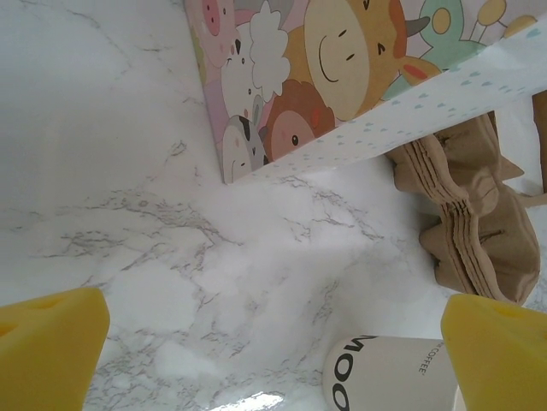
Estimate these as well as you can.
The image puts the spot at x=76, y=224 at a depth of 0.186 m.
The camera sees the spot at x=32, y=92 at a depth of 0.186 m.
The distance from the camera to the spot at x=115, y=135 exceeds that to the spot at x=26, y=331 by 0.139 m.
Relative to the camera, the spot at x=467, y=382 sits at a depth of 0.084 m.
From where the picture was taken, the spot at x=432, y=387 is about 0.174 m away.
